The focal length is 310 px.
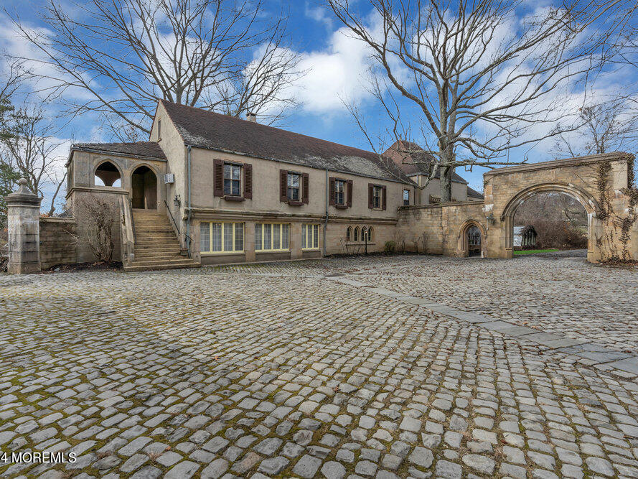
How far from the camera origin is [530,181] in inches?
641

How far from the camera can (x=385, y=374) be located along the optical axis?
10.9 feet

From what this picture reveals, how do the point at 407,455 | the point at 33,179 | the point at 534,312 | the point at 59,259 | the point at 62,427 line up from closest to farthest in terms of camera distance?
the point at 407,455 → the point at 62,427 → the point at 534,312 → the point at 59,259 → the point at 33,179

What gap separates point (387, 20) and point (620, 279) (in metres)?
20.2

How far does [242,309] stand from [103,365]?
2.75m

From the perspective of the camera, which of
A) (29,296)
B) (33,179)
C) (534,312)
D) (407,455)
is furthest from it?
(33,179)

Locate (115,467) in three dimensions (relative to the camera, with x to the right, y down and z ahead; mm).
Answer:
(-1310, 1469, 2046)

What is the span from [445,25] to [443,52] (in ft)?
5.27

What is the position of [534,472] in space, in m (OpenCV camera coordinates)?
(1.35, 1.45, 1.94)

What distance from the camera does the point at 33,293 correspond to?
794 cm

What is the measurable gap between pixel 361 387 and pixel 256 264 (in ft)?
41.7

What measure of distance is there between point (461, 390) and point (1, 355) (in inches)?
213

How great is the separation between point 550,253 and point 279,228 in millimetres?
18564

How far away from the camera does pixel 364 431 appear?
2381 millimetres

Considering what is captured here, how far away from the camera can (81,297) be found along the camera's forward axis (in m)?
7.37

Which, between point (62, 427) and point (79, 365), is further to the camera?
point (79, 365)

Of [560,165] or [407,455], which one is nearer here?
[407,455]

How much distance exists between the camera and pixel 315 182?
19.1 m

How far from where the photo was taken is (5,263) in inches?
517

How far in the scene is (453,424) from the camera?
8.06ft

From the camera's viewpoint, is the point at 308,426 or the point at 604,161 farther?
the point at 604,161

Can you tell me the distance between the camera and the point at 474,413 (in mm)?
2594

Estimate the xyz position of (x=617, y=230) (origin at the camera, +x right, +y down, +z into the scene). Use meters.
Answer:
(13.36, -0.39, 13.80)
